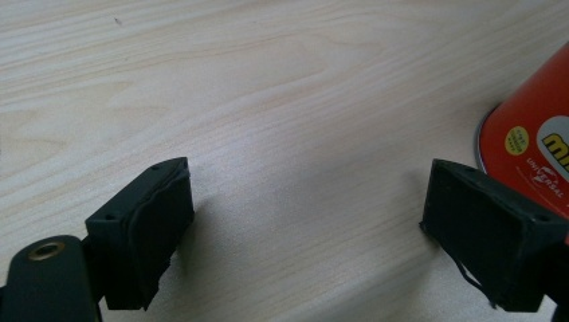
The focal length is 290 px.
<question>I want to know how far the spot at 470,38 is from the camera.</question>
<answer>approx. 14.7 centimetres</answer>
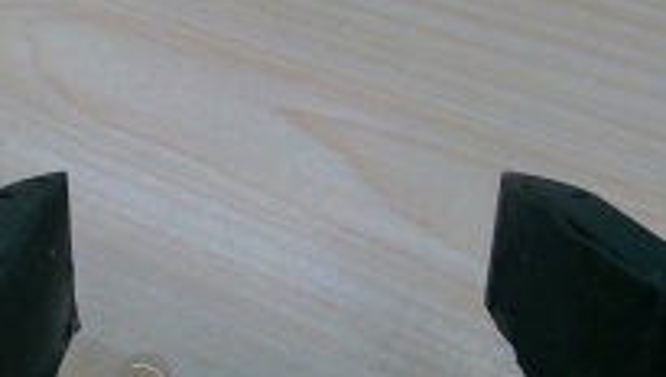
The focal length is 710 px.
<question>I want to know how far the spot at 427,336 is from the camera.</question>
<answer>approx. 14.9 centimetres</answer>
